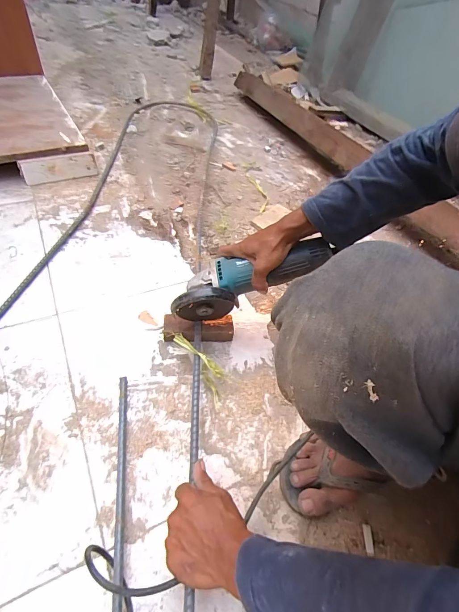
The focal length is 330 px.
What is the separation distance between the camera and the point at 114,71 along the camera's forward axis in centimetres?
155.6

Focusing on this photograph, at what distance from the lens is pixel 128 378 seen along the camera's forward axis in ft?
1.817

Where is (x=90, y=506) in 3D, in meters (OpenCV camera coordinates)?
(-0.183, 0.263, 0.431)

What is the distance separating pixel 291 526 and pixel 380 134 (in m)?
1.499

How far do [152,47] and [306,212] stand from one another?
6.596 ft

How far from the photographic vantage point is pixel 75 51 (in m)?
1.676

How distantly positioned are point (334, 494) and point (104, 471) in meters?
0.317

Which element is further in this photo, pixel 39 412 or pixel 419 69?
pixel 419 69

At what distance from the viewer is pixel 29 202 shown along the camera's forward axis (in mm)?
834

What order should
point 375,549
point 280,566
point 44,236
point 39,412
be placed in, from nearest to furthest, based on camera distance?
1. point 280,566
2. point 375,549
3. point 39,412
4. point 44,236

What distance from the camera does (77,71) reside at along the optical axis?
1506 millimetres

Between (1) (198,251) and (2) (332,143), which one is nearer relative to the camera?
(1) (198,251)

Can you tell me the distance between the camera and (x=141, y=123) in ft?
3.921

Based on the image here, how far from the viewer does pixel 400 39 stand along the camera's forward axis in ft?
4.761

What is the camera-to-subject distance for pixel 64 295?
0.648 metres

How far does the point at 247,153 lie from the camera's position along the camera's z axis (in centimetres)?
114.9

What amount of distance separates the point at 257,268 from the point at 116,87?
54.87 inches

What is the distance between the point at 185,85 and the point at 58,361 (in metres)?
1.492

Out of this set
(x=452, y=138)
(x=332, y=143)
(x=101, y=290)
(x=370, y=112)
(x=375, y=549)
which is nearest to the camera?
(x=452, y=138)

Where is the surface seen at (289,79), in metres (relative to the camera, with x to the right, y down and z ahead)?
(0.317, -1.206, 1.744)

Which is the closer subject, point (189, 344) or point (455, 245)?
point (189, 344)

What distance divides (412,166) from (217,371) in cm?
39.1

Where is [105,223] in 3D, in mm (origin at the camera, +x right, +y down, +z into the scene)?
(-307, -204, 813)
